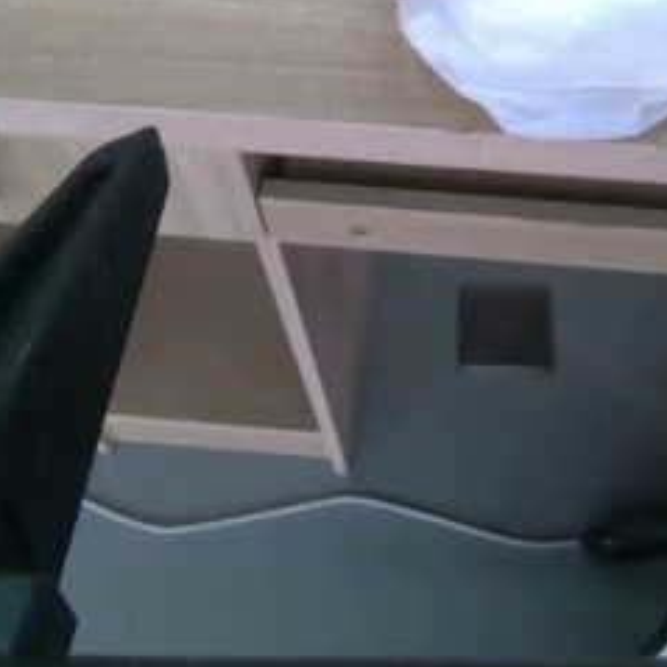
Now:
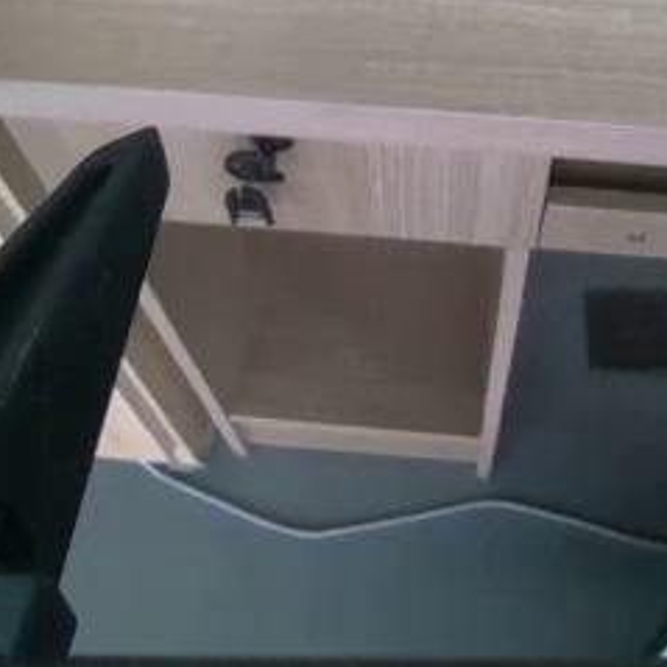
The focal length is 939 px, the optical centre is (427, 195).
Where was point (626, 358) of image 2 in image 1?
[496, 356]
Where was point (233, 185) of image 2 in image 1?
out of view
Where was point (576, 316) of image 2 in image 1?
[448, 314]
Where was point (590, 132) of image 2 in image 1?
[243, 124]
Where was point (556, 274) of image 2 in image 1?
[434, 272]
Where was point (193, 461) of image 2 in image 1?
hidden
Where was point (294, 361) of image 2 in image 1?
[146, 357]
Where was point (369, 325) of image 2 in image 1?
[224, 321]
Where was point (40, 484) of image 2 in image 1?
on the gripper
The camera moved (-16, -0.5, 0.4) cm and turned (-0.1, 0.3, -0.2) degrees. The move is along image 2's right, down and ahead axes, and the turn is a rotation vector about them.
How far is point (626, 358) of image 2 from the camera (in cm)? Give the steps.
In image 1: (496, 356)
Lens distortion: small
With the camera's turn undone = (496, 356) rotated by (0.1, -0.3, 0.2) degrees = (490, 354)
Parallax in x = 490 - 626 = -136 px
Pixels from centre = 490 - 427 = 63 px
Depth = (focal length × move right - pixels from centre × move ahead) / parallax = (939 × (-16) - 63 × 0.4) / (-136) = (-15024 - 25.2) / (-136) = -15049.2 / (-136) = 110.7 cm
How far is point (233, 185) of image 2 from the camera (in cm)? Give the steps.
In image 1: out of view, so can't triangulate
Depth by eye ≈ 48.8 cm
